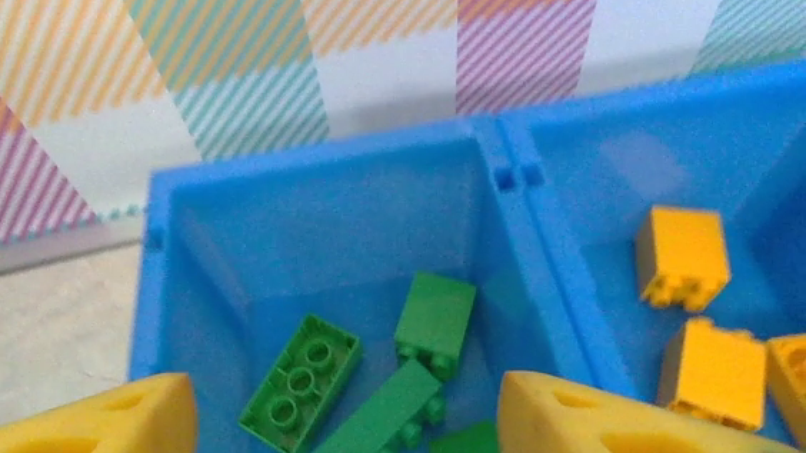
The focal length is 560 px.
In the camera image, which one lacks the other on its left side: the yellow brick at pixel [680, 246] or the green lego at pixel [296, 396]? the green lego
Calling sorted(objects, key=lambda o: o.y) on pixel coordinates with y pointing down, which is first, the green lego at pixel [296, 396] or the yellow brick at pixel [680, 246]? the yellow brick
